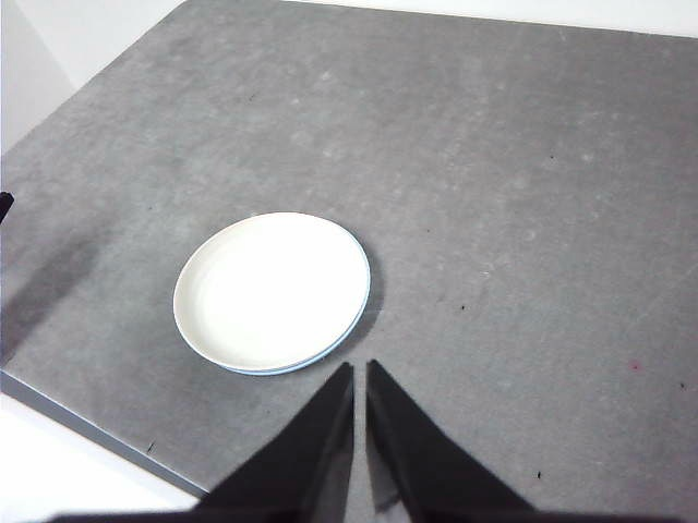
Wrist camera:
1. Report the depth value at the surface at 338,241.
54.9 centimeters
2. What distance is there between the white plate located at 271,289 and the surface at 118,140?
41.2 centimeters
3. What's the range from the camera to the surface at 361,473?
42.3 centimeters
